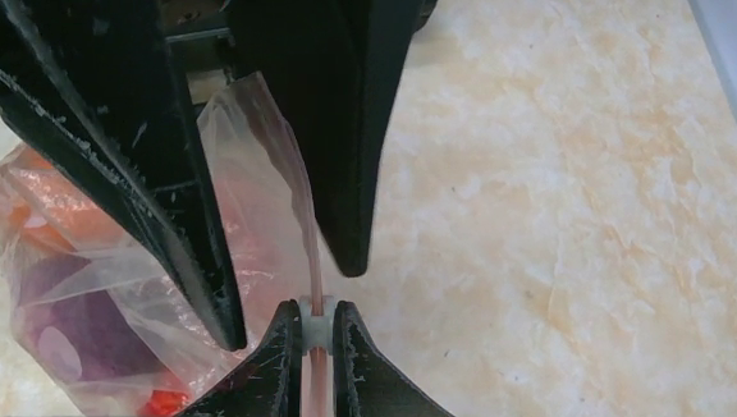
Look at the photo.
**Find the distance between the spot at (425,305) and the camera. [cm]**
41.3 centimeters

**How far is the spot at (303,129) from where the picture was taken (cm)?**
13.4 centimeters

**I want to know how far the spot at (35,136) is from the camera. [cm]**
12.2 centimeters

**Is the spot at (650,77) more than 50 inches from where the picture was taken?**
No

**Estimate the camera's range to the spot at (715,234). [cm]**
49.7 centimeters

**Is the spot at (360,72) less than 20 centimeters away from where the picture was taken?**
Yes

